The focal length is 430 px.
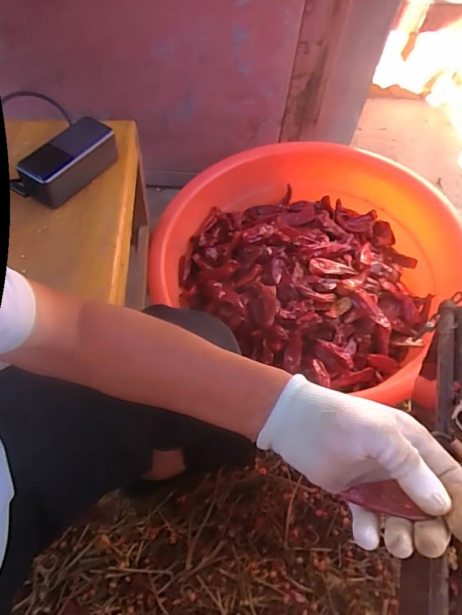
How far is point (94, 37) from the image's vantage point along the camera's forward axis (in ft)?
2.606

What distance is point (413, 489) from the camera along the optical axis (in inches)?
10.67

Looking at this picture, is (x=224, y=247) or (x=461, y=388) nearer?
(x=461, y=388)

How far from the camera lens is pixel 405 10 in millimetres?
1028

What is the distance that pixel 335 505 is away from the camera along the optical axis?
71.9 cm

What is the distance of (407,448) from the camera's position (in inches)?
10.84

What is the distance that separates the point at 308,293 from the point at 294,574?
0.451 m

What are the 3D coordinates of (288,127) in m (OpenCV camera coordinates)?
(0.130, -0.409, 0.968)

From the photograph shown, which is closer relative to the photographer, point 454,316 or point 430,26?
point 454,316

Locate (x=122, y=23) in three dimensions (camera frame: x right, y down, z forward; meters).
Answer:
(-0.197, -0.517, 0.773)

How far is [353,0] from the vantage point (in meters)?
0.786

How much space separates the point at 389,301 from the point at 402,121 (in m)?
0.709

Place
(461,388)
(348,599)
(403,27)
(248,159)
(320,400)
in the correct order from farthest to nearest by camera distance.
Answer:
(403,27), (248,159), (348,599), (461,388), (320,400)

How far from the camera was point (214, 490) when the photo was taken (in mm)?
744

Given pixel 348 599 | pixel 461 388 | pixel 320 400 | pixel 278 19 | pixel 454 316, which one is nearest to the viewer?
pixel 320 400

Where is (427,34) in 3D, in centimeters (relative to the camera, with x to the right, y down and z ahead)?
(51.0, -71.2, 110.8)

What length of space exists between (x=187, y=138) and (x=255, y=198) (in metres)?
0.210

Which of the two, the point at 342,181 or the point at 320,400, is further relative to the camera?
the point at 342,181

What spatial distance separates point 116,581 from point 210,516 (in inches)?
6.67

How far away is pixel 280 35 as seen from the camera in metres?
0.793

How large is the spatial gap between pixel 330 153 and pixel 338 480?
74.9 cm

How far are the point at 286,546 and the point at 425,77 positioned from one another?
1295mm

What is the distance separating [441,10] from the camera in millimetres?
1048
